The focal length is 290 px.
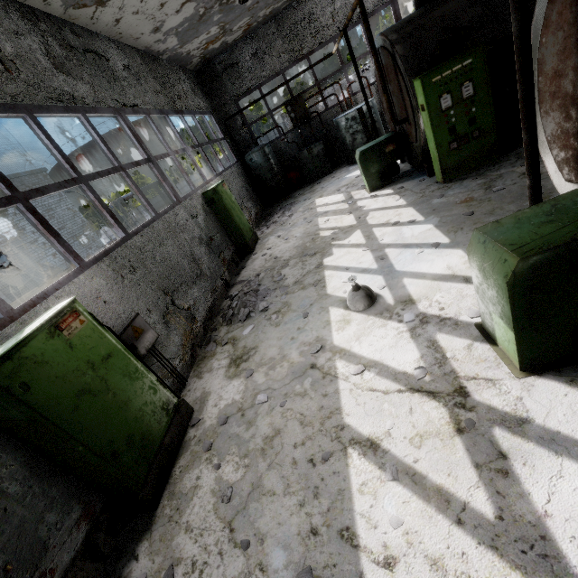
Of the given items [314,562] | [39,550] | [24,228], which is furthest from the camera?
[24,228]

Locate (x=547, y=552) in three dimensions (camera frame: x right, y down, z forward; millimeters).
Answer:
(1702, 1732, 1901)

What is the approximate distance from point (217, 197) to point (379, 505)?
8.92 meters

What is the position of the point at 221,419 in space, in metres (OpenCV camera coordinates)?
(-0.99, 1.92, 4.24)

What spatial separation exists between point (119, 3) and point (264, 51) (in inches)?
327

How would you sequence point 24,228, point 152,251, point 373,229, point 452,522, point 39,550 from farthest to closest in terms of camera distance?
point 24,228
point 373,229
point 152,251
point 39,550
point 452,522

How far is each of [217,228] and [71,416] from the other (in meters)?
7.14

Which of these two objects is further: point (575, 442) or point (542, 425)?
point (542, 425)

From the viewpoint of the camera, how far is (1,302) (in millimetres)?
3350

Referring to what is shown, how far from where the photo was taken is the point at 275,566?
2.53m

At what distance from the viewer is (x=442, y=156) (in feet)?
23.0

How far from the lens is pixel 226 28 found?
1116 cm

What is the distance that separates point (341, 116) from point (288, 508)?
14.5 meters

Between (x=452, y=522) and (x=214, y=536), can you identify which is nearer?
(x=452, y=522)

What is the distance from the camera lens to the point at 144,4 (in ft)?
23.8

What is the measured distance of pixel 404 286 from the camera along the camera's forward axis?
4.79 m

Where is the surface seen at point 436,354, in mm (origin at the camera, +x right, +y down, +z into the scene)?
(1777, 788, 3479)

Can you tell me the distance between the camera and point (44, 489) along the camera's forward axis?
10.0ft

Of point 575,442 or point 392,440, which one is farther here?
point 392,440

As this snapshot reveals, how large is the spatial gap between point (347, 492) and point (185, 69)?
15829mm

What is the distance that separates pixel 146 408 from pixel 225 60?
15.6m

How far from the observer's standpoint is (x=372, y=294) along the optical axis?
15.8ft

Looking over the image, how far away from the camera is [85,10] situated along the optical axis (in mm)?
6352
